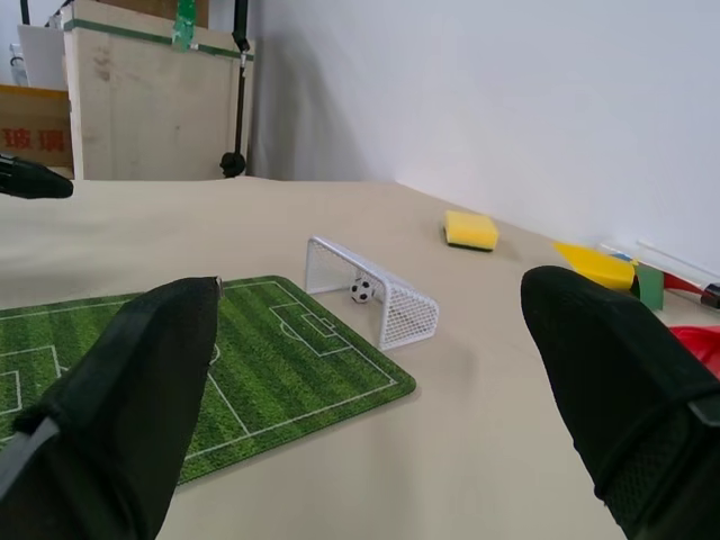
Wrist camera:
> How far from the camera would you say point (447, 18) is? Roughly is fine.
34 in
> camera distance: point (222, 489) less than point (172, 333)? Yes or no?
No
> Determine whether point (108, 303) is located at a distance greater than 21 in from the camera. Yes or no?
No
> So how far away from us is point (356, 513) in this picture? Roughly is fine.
8 in
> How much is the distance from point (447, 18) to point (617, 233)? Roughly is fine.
21 in
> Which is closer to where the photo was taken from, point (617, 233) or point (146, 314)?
Point (146, 314)
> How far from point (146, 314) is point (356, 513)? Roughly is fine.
6 in
